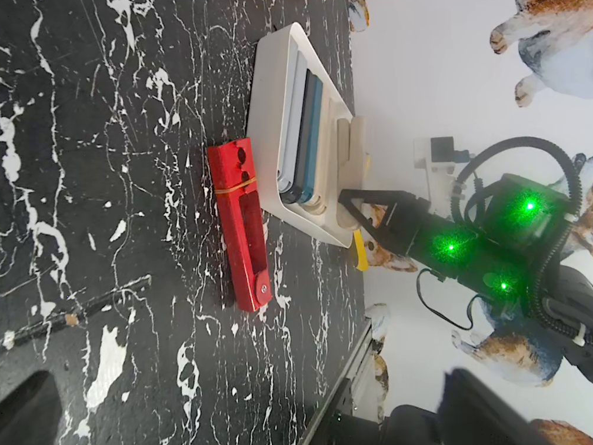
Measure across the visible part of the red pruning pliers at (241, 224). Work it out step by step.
Real size ≈ 14.0 cm
Endpoints: (228, 142), (255, 311)
Size in the image = √((255 - 228)² + (311 - 142)²) = 171 px
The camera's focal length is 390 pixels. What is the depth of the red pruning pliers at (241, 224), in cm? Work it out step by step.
Depth = focal length × real size / size in the image = 390 × 14.0 / 171 = 31.9 cm
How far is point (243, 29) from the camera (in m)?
0.39
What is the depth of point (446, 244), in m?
0.42
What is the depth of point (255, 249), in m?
0.35
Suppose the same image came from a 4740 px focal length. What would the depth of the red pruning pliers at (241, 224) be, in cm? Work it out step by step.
Depth = focal length × real size / size in the image = 4740 × 14.0 / 171 = 388.1 cm
